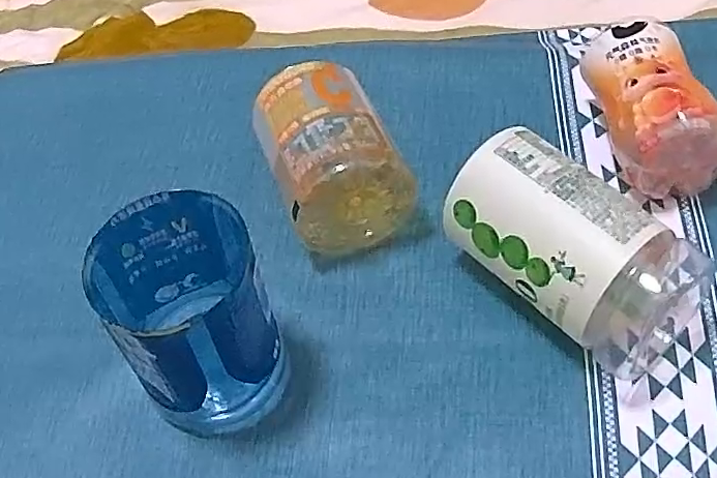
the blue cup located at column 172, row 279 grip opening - 5.9 cm.
